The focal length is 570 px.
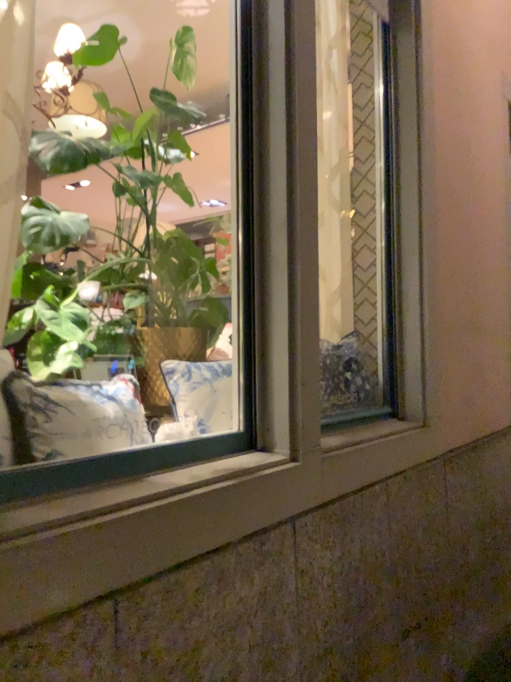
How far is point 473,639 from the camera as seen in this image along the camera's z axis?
2799mm

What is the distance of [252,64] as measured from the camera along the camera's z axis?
5.71 ft

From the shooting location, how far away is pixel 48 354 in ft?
5.29

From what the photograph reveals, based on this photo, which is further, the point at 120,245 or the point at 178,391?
the point at 120,245

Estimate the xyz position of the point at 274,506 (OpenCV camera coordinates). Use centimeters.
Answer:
(5, 46, 153)

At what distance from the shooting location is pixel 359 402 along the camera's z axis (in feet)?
7.86

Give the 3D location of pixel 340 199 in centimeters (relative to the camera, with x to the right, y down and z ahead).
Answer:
(43, -67, 285)

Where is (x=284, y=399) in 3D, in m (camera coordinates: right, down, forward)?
(0.09, 0.19, 1.65)

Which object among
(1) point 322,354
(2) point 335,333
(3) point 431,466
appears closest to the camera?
(1) point 322,354

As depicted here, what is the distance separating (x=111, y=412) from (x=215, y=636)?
56 cm

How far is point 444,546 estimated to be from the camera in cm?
250

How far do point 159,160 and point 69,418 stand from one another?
0.99m

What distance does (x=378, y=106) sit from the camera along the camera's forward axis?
2.64 m

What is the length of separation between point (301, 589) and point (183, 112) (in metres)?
1.39

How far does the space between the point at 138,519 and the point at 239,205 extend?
991 mm

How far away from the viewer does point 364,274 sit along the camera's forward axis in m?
2.74

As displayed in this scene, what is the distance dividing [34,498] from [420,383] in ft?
5.92

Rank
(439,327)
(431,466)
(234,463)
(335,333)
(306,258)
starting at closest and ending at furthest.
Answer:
(234,463) → (306,258) → (431,466) → (439,327) → (335,333)

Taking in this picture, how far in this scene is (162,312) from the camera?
2.05 metres

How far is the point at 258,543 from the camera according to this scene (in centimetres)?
144

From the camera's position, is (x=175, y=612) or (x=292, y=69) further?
(x=292, y=69)

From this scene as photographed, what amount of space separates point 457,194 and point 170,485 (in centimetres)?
238

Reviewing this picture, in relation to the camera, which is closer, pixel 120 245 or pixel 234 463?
pixel 234 463
